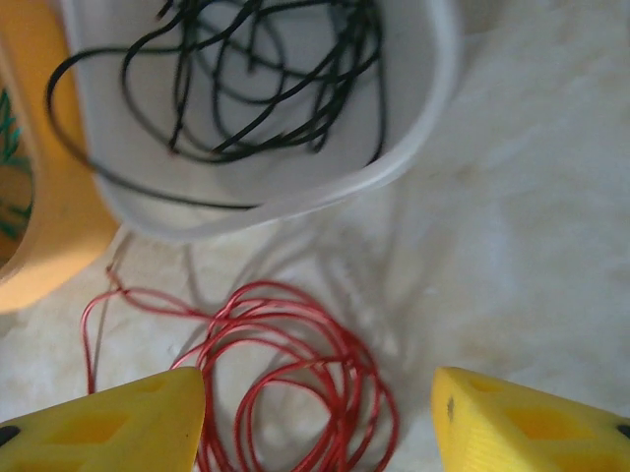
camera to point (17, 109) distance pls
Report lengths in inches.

7.7 in.

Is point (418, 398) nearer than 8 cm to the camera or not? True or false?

False.

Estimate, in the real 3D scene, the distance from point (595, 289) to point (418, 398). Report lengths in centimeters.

9.2 cm.

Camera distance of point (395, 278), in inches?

7.6 in.

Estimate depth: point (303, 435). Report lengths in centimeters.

20.4 cm.

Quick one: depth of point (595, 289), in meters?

0.164 m.

